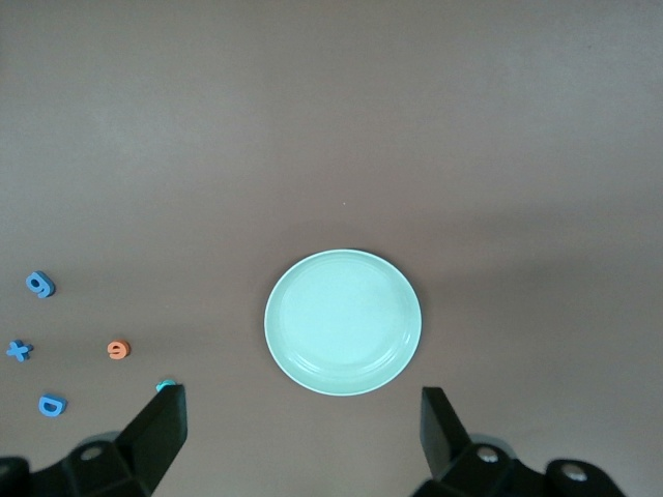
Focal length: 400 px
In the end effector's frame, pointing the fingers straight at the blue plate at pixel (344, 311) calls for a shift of 28 millimetres right and 61 millimetres down.
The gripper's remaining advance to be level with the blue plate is 355 millimetres.
